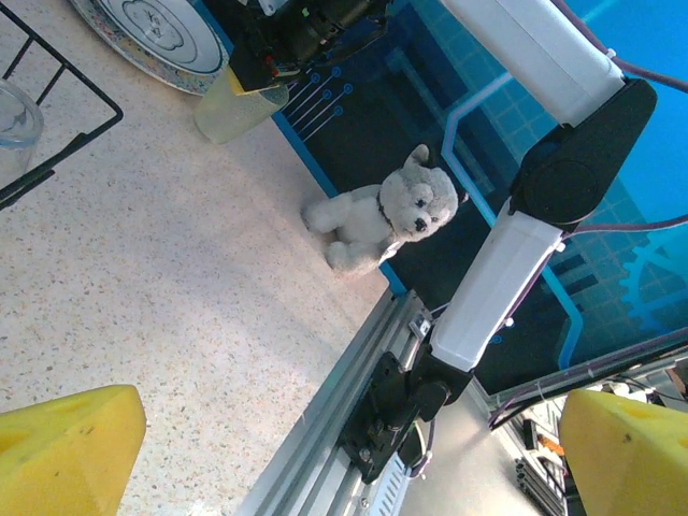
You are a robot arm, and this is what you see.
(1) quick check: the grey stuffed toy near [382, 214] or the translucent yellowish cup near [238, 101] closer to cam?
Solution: The translucent yellowish cup.
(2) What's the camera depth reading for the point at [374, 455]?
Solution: It's roughly 50.2 cm from the lens.
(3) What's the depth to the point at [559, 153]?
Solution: The depth is 35.8 cm.
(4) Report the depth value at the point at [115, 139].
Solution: Around 46.3 cm.
